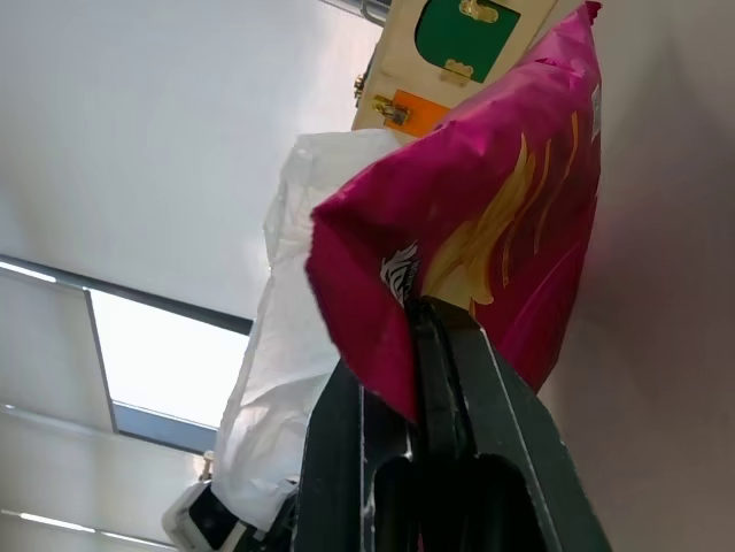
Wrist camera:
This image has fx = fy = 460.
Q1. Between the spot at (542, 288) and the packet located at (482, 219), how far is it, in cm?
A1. Around 6.8 cm.

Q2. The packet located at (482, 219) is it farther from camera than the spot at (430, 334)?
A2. Yep.

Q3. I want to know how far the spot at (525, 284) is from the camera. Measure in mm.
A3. Around 144 mm.

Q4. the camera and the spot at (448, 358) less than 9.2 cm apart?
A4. Yep.

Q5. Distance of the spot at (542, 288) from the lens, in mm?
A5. Around 153 mm.

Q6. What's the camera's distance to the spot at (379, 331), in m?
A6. Around 0.064 m.

